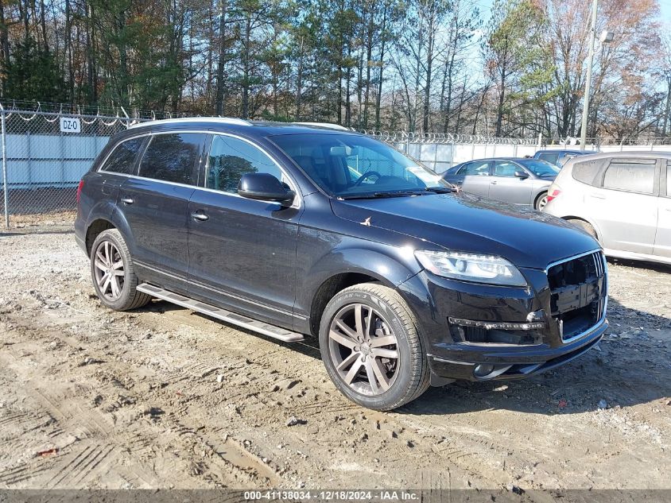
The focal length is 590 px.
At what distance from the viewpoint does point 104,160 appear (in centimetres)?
613

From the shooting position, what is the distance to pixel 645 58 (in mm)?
44860

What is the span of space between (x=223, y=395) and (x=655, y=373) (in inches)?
131

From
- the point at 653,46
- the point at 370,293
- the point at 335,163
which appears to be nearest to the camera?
the point at 370,293

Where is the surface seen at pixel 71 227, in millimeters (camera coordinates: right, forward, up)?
(-5195, 11528, 470)

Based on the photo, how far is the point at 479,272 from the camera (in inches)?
136

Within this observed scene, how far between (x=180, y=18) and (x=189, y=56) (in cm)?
207

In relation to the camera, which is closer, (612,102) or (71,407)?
(71,407)

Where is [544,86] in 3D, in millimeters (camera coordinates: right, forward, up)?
(16091, 44949, 12701)

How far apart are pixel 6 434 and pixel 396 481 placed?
7.34 feet

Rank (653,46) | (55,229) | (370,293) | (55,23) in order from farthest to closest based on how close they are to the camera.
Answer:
1. (653,46)
2. (55,23)
3. (55,229)
4. (370,293)

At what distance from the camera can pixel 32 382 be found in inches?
162

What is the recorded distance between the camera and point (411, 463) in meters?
3.20

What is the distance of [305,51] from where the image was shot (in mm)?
39343

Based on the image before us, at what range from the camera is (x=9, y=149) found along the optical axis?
660 inches

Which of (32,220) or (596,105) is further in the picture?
(596,105)

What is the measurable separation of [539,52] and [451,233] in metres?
44.9

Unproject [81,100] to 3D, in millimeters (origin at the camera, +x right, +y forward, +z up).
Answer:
(-14763, 33990, 8778)

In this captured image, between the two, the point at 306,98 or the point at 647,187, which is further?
the point at 306,98

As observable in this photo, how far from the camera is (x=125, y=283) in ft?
18.5

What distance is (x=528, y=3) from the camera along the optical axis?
41322mm

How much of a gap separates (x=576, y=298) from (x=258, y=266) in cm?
222

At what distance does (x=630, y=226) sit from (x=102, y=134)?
16.5 meters
